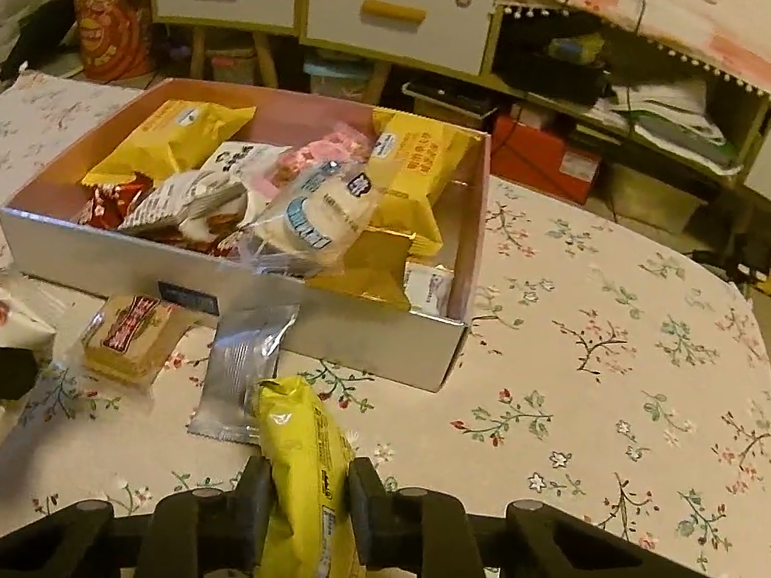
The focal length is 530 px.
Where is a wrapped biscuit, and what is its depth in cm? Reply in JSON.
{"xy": [133, 339], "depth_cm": 22.4}
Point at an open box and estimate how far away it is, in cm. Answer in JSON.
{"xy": [235, 300], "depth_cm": 23.5}
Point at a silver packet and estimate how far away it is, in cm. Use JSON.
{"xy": [242, 363], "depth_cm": 21.5}
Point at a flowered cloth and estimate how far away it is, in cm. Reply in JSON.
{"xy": [630, 363], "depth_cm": 26.2}
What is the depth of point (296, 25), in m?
0.95
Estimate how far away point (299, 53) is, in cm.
105.4
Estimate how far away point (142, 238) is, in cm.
24.6
